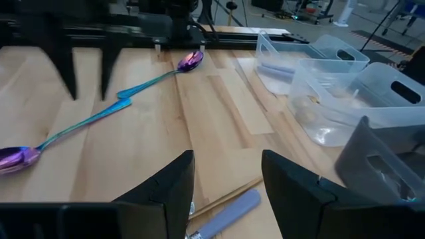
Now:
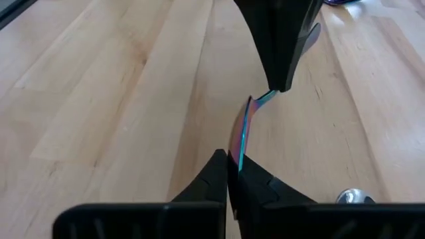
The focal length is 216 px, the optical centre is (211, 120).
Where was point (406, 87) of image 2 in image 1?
[220, 117]
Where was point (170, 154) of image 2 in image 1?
[68, 187]
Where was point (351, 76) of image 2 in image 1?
[189, 116]
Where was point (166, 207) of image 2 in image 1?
on the gripper
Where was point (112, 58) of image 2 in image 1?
[20, 135]
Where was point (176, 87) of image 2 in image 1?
[72, 146]
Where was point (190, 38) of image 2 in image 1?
[81, 111]
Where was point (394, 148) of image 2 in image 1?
[207, 152]
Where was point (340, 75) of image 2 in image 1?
[182, 117]
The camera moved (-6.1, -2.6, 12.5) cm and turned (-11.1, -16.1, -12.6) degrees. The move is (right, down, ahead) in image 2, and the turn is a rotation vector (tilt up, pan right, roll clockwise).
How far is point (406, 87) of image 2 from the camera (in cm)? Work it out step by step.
In image 1: (220, 117)
Lens distortion: small
Corrected for the turn = (220, 117) rotated by (11.1, 16.1, 12.6) degrees = (289, 83)
Disparity in x = 289 - 406 = -117 px
Pixels from centre = 289 - 211 = 78 px
Depth = (focal length * move right - pixels from centre * move ahead) / disparity = (216 * (-6.1) - 78 * 12.5) / (-117) = (-1317.6 - 975) / (-117) = -2292.6 / (-117) = 19.6 cm
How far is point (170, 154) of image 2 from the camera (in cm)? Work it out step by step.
In image 1: (68, 187)
Lens distortion: small
Corrected for the turn = (68, 187) rotated by (11.1, 16.1, 12.6) degrees = (141, 116)
Disparity in y = 116 - 154 = -38 px
Pixels from centre = 116 - 120 = -4 px
Depth = (focal length * move down - pixels from centre * move ahead) / disparity = (216 * (-2.6) - (-4) * 12.5) / (-38) = (-561.6 - (-50)) / (-38) = -511.6 / (-38) = 13.5 cm
